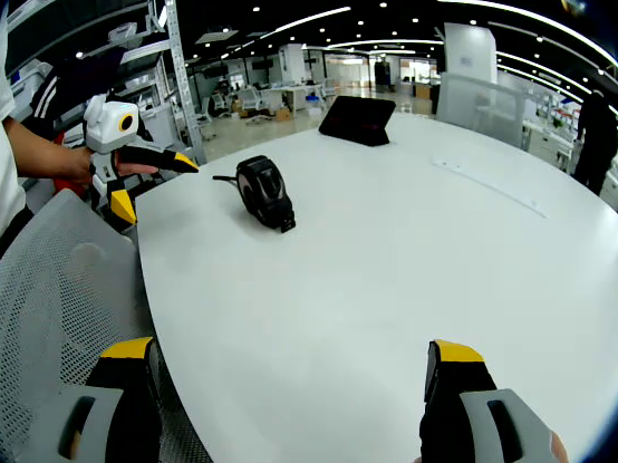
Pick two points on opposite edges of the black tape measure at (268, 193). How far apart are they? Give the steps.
Real size ~ 10.7 cm
Edge pixels: (238, 166), (294, 217)
Size in pixels = sqrt((294 - 238)**2 + (217 - 166)**2) = 76 px
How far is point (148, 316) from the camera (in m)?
0.244
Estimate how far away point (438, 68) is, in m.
3.892
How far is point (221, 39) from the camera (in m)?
4.010
